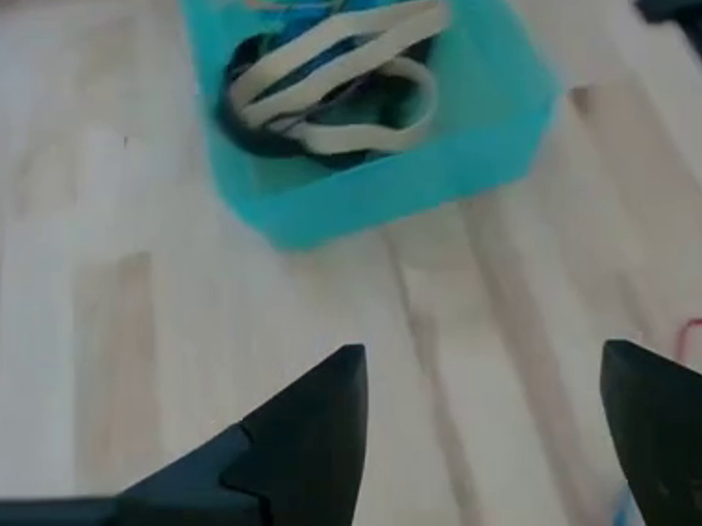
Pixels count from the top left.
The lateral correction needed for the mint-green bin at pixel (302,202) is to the left.
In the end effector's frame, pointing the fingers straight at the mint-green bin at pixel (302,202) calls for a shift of 7.4 centimetres to the left and 2.4 centimetres down.
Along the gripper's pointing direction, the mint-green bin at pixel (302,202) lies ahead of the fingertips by 20.4 centimetres.
